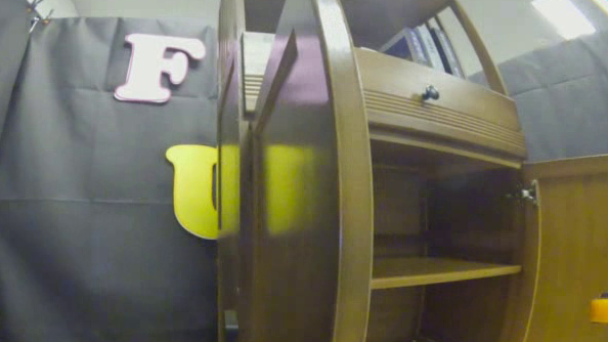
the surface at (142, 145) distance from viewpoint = 87.8 cm
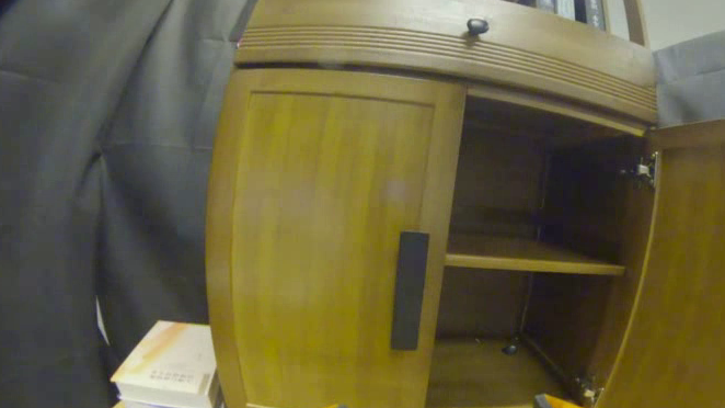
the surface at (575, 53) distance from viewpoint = 36.9 cm
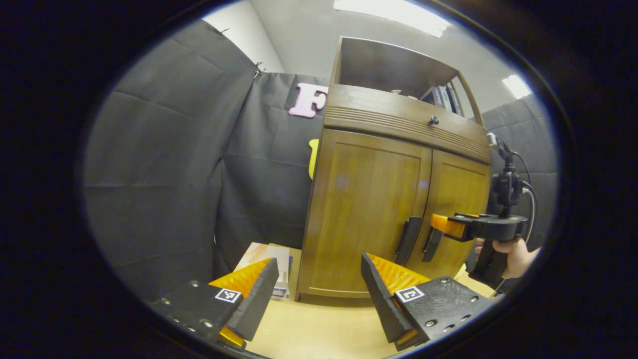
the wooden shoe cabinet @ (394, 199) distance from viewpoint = 14.4 cm
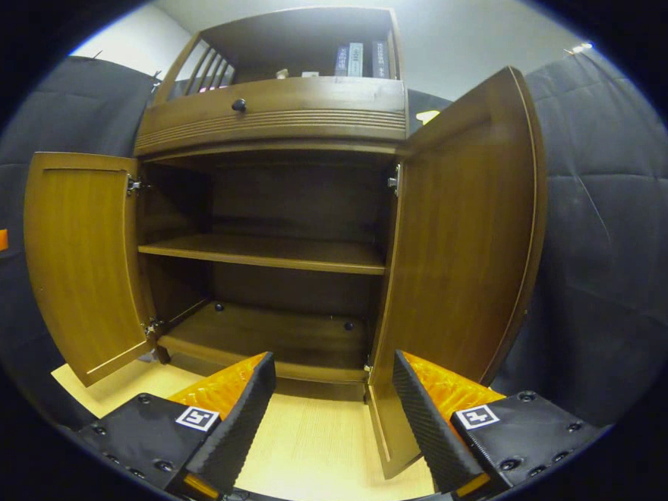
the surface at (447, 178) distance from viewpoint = 18.0 cm
